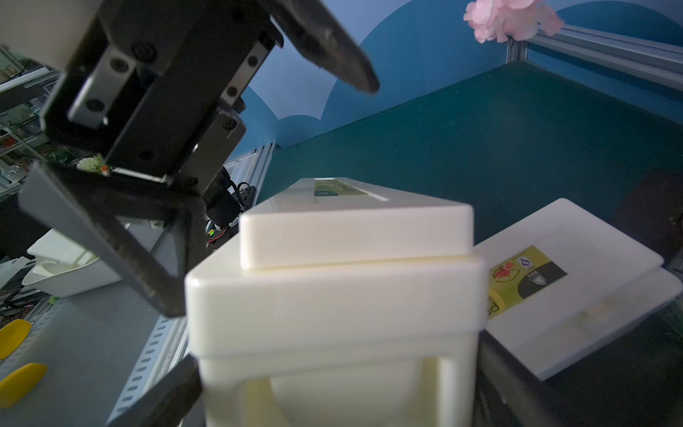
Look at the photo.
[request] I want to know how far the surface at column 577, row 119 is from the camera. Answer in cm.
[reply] ~41.0 cm
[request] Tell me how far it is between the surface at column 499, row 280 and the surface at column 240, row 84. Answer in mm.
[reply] ~224 mm
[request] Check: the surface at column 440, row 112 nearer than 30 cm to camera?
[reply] no
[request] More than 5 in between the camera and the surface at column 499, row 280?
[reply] yes
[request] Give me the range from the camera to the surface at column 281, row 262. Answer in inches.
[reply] ~2.4 in
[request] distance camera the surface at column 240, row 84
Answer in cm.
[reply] ~11.9 cm
